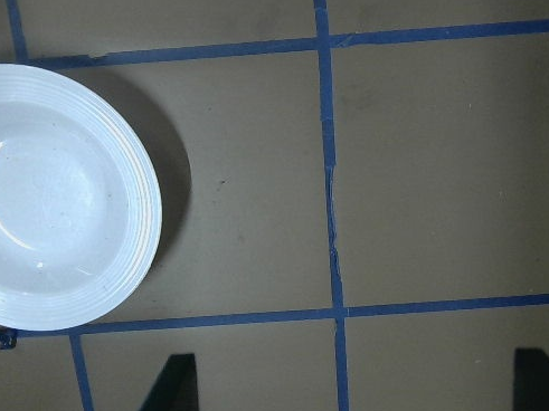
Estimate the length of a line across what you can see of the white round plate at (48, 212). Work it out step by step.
Actual span: about 21.7 cm
Edges: (57, 74), (57, 330)
Span in the image = 330 - 74 = 256 px
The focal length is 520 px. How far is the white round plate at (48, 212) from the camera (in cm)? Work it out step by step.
Depth = focal length * actual span / span in the image = 520 * 21.7 / 256 = 44.1 cm
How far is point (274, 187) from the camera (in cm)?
44.4
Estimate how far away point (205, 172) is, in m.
0.440
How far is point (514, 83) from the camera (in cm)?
42.3
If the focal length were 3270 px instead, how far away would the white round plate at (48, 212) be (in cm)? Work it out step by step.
Depth = focal length * actual span / span in the image = 3270 * 21.7 / 256 = 277.2 cm
